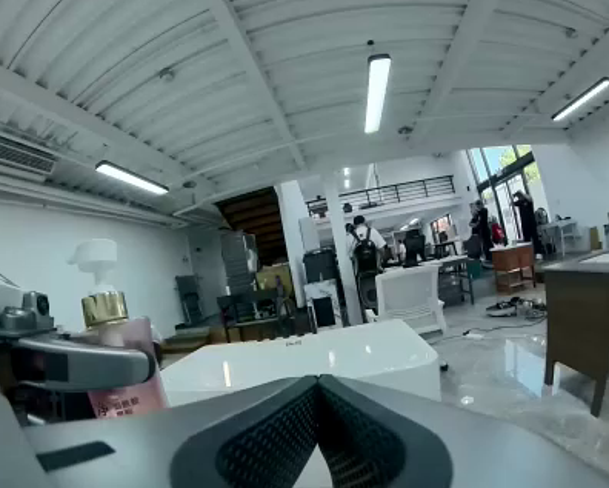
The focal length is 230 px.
**Question:** What depth does the camera see point (491, 199) at?
**Answer:** I'd estimate 4.89 m.

**Question:** Check: point (499, 179) nearer than 3 m to camera?
**Answer:** No

**Question:** What's the z-distance of point (123, 240) from the camera?
**Answer:** Close to 3.56 m.

**Question:** Along the viewing direction, how far away is point (240, 77)?
**Answer:** 1.93 m, roughly.

